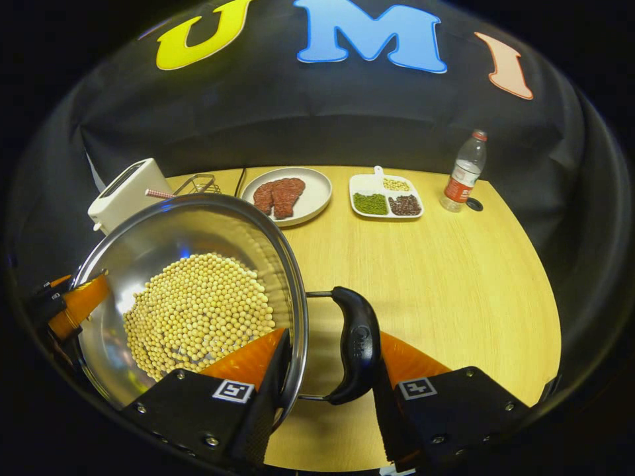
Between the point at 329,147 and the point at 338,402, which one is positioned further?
the point at 329,147

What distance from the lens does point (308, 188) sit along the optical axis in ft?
1.647

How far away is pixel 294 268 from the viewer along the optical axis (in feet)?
0.416

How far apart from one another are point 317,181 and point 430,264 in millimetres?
333

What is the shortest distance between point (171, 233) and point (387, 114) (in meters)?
0.524

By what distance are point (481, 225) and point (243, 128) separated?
0.661 m

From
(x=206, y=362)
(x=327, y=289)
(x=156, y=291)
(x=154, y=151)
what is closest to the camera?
(x=206, y=362)

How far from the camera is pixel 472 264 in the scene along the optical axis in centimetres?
32.3

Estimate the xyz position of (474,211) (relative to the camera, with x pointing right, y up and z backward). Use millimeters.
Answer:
(394, 80, -423)

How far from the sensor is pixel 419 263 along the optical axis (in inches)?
13.38

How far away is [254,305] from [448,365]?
28.2cm

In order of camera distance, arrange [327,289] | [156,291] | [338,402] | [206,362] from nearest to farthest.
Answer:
1. [338,402]
2. [206,362]
3. [156,291]
4. [327,289]

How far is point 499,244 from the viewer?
346 millimetres

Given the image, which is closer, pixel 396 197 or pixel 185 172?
pixel 396 197

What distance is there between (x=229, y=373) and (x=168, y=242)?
0.653ft

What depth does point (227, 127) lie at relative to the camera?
0.466 m

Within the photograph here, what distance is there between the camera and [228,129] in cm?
47.2

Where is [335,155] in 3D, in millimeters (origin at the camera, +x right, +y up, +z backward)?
(48, 260, -543)

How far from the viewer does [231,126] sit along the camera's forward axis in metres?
0.465

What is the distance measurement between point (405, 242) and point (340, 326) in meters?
0.212

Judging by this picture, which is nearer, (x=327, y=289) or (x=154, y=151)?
(x=327, y=289)

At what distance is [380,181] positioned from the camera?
490 millimetres

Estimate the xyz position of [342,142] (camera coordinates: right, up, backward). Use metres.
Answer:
(0.066, 0.286, -0.505)
